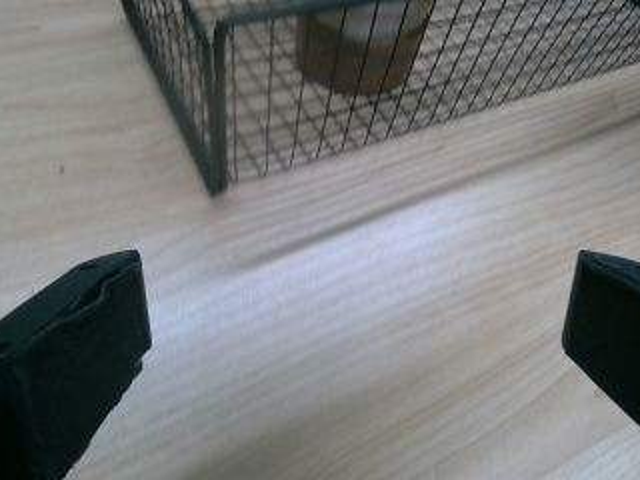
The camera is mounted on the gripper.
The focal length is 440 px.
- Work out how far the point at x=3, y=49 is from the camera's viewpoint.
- 21.8 centimeters
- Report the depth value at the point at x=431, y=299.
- 17.7 centimeters
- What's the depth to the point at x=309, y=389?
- 15.2 centimeters
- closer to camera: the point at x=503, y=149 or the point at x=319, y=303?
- The point at x=319, y=303
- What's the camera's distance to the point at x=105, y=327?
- 7.0 centimeters
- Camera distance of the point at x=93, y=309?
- 6.7 centimeters
